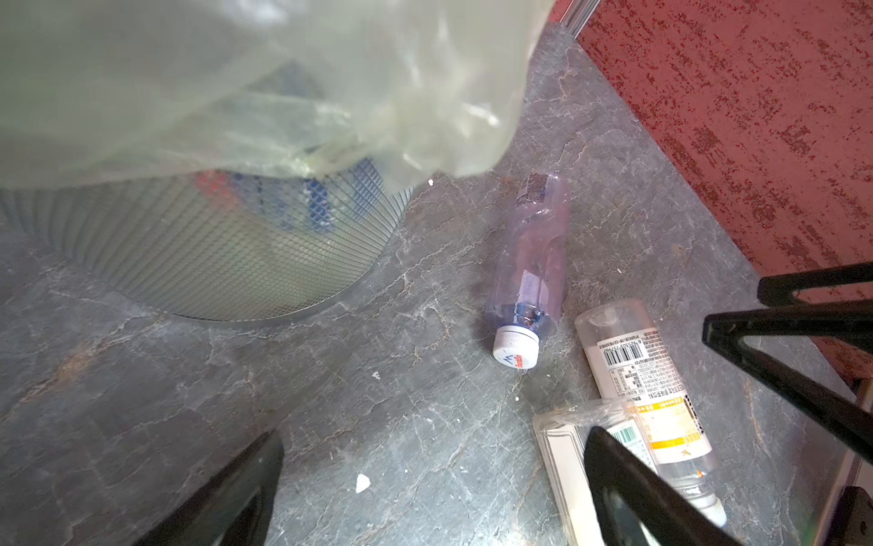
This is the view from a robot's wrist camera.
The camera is 22.4 centimetres above the floor.
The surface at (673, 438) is 5.3 centimetres above the floor.
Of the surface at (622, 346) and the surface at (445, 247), the surface at (622, 346) is higher.
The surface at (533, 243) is 5.0 centimetres above the floor.
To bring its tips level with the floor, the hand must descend 12.3 centimetres.
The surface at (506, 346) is 3.6 centimetres above the floor.
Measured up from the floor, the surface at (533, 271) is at 5.1 centimetres.
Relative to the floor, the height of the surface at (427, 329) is 0.0 centimetres.
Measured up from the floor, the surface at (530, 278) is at 5.1 centimetres.
